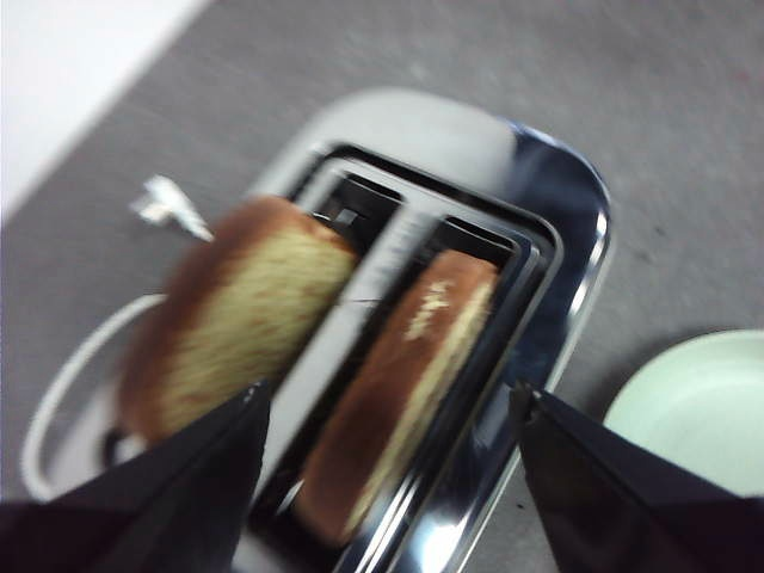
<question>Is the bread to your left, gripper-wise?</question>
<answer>Yes.</answer>
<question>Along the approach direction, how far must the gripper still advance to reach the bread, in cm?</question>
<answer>7.4</answer>
